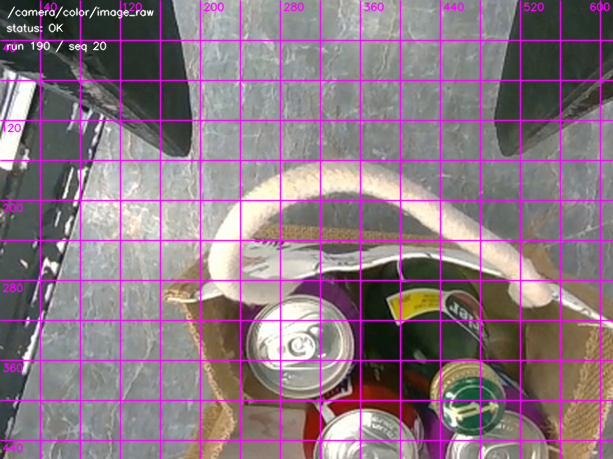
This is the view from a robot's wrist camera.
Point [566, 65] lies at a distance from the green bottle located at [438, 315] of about 20.0 centimetres.
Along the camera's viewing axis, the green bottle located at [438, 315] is 28.6 centimetres out.
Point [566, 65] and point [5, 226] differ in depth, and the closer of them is point [566, 65].
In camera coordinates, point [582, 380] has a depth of 28.5 centimetres.
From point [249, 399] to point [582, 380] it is 22.5 centimetres.
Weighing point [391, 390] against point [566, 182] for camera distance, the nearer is point [391, 390].
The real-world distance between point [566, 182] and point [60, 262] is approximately 34.8 centimetres.
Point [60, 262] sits 42.0 centimetres from the camera.
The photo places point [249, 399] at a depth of 42.2 centimetres.
